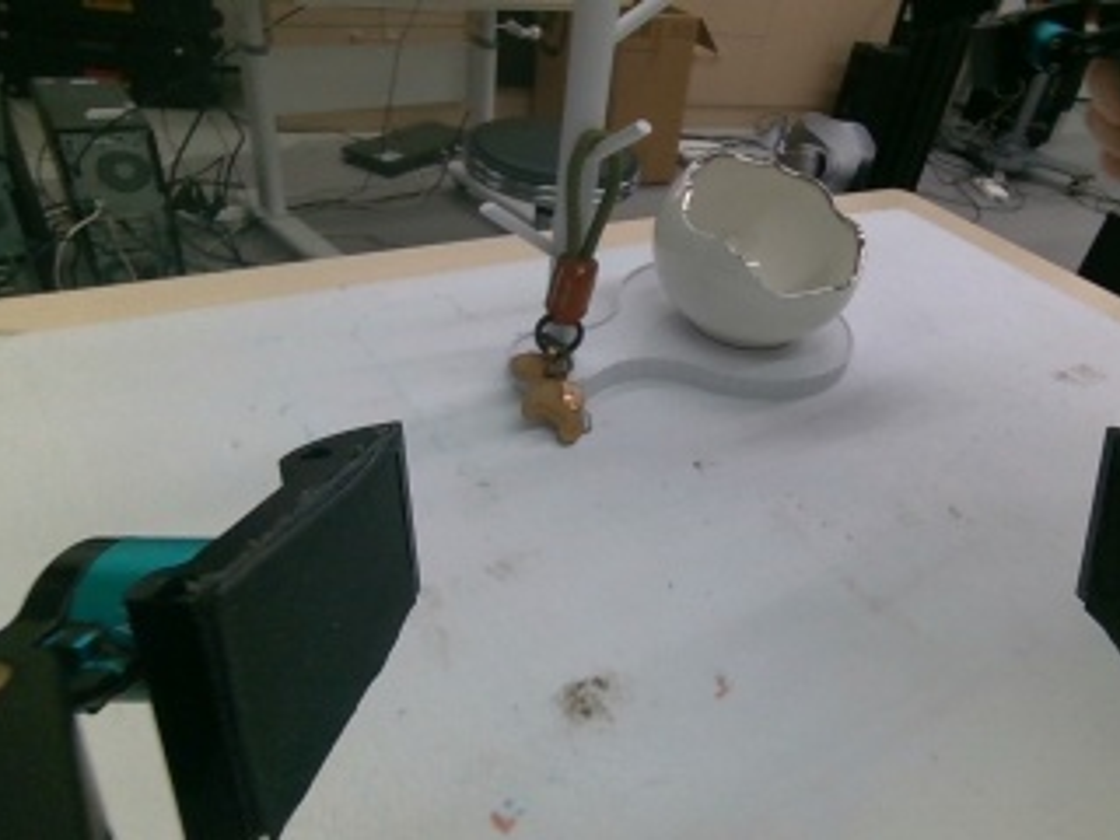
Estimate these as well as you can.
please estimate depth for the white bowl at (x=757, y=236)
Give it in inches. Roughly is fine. 21 in.
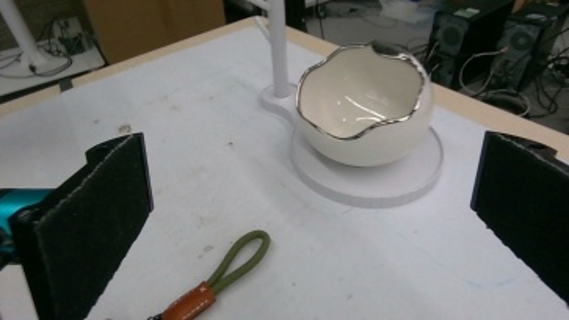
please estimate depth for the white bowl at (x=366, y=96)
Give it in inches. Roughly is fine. 15 in.
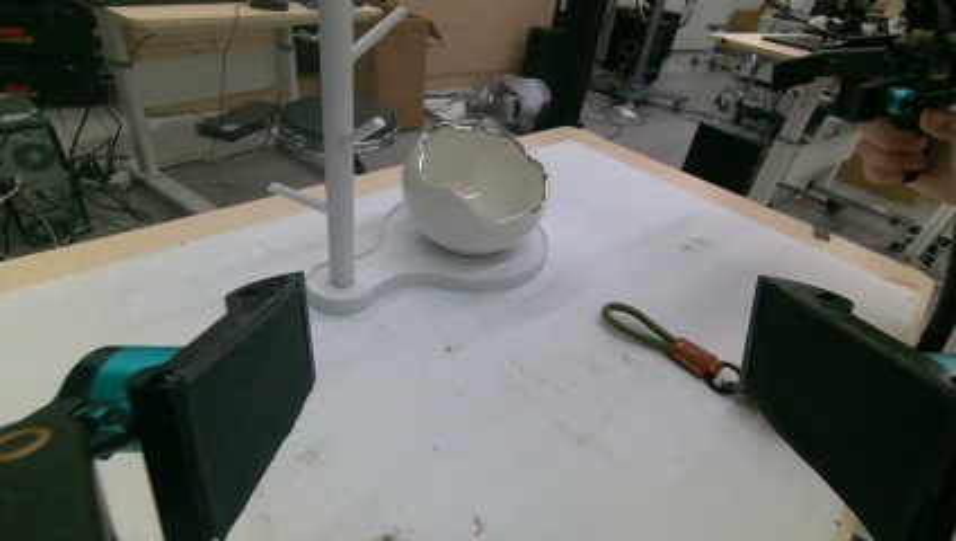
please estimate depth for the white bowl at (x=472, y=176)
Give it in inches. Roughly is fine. 19 in.
